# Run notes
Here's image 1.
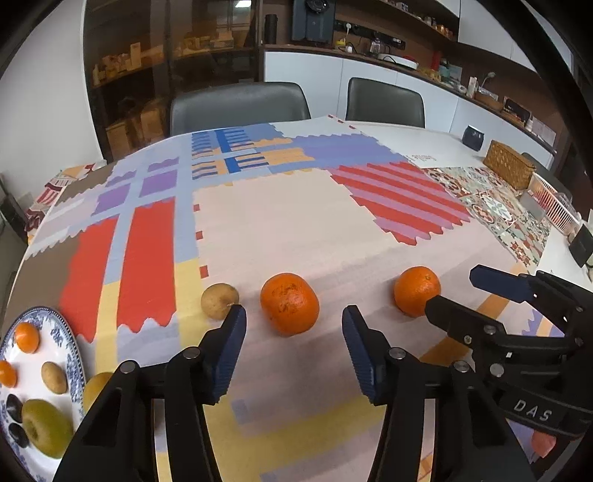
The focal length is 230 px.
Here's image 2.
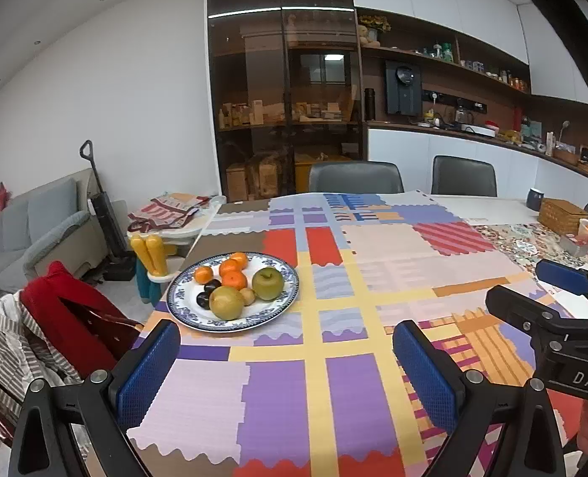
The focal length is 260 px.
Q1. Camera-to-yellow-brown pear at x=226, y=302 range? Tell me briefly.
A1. About 12.8 inches.

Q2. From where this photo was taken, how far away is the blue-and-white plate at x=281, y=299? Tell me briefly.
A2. The camera is 14.6 inches from the blue-and-white plate at x=281, y=299.

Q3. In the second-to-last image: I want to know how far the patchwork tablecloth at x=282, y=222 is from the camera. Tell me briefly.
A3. 9.1 inches, roughly.

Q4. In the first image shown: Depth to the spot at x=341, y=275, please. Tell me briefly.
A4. The camera is 7.4 inches from the spot at x=341, y=275.

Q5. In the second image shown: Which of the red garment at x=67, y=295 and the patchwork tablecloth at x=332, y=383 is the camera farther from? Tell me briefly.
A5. The red garment is farther.

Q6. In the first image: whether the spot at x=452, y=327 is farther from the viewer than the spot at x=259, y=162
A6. No

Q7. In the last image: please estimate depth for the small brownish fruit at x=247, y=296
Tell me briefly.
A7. 14.4 inches.

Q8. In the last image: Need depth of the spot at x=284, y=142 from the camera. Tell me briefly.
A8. Maybe 54.5 inches.

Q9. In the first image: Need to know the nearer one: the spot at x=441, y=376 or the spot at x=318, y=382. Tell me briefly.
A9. The spot at x=441, y=376 is the nearer one.

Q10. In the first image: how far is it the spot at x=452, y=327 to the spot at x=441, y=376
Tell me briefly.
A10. roughly 1.8 inches

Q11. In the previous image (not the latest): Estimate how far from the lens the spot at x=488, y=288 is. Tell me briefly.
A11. Depth: 5.0 inches.

